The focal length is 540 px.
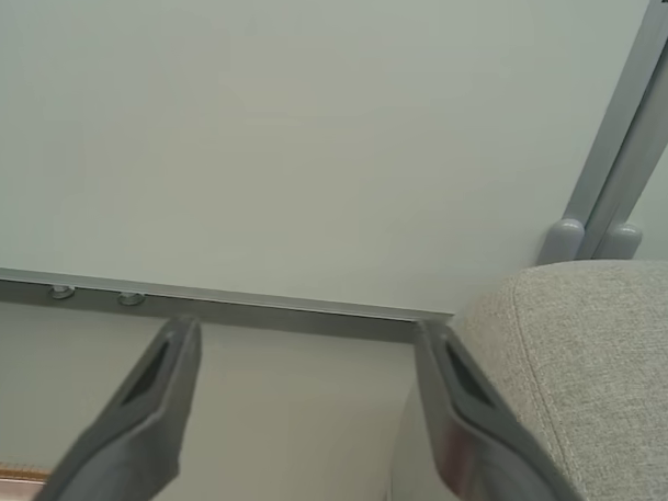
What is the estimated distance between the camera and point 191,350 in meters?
0.10

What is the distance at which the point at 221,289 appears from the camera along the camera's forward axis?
70.5 cm

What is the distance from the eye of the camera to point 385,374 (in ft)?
2.35

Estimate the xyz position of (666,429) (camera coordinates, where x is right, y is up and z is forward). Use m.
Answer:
(0.151, -0.082, 0.249)

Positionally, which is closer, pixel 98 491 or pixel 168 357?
pixel 98 491

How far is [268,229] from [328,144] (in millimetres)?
131

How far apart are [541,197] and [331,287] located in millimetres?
267

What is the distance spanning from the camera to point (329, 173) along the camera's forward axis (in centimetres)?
61.0

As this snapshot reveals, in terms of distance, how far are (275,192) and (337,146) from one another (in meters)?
0.09

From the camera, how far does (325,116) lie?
1.884 ft

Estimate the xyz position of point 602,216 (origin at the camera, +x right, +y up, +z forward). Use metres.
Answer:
(0.302, 0.037, 0.634)

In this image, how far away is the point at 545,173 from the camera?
0.61 metres

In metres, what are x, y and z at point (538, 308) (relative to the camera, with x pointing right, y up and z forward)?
(0.126, -0.037, 0.341)

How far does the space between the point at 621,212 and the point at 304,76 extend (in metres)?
0.38

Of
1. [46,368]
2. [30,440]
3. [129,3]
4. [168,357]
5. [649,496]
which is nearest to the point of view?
[168,357]

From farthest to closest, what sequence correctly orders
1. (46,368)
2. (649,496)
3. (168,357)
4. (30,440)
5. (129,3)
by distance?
(46,368)
(30,440)
(129,3)
(649,496)
(168,357)

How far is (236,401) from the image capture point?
0.65 metres

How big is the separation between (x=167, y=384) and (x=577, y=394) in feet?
0.82

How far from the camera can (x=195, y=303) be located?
0.79 metres

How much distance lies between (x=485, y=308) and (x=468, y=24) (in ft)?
0.96

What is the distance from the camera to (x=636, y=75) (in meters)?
0.55

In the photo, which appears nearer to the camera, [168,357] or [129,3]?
[168,357]

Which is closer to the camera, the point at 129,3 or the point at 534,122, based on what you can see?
the point at 129,3
